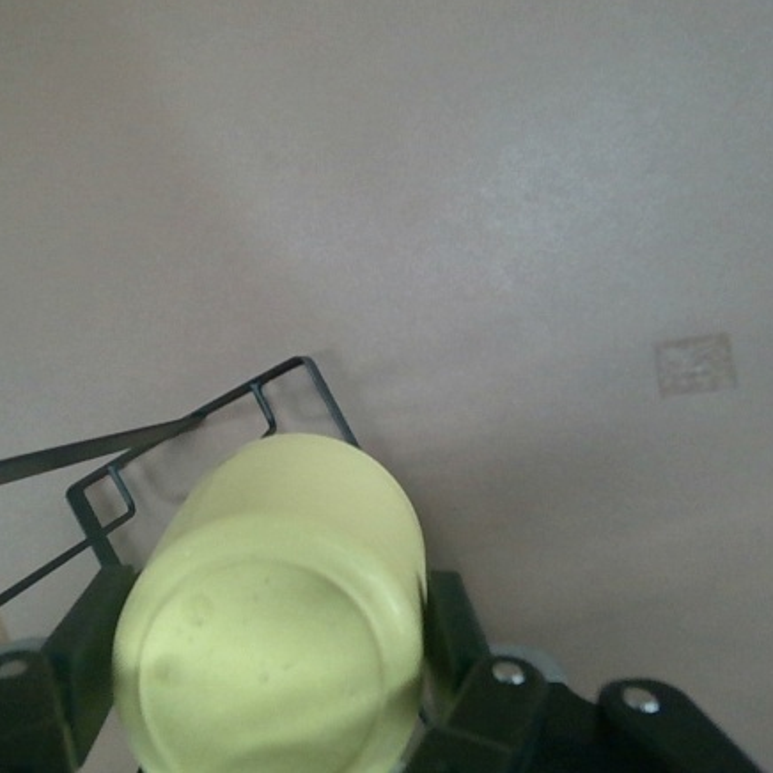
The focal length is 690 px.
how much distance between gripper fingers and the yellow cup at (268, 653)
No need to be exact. About 4 centimeters straight-line.
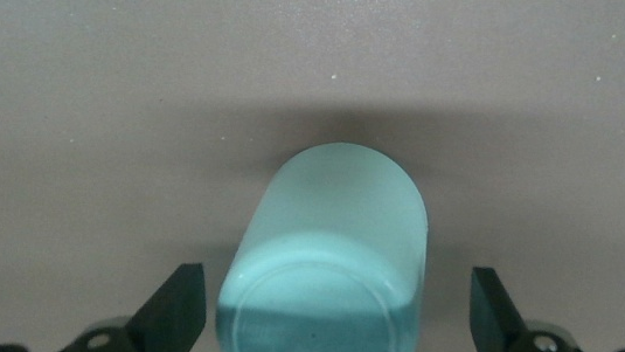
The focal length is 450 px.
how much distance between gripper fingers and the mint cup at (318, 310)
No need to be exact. About 5 centimeters straight-line.
